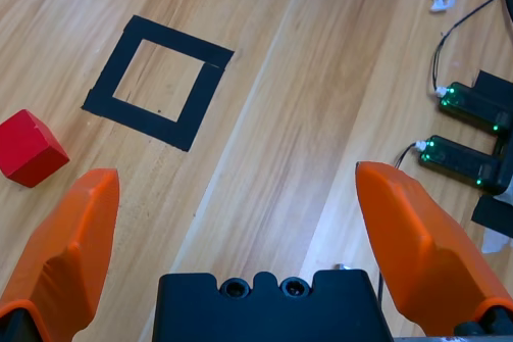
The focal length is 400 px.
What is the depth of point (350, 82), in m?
0.346
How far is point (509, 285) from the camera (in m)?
0.296
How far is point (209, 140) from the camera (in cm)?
33.7
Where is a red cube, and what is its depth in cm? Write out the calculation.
Position in the image: (27, 153)
Edge pixels: (4, 121), (45, 178)
Size in pixels = sqrt((45 - 4)^2 + (178 - 121)^2) = 70 px
Actual size: about 5.5 cm
Distance = focal length * actual size / size in pixels = 400 * 5.5 / 70 = 31.4 cm
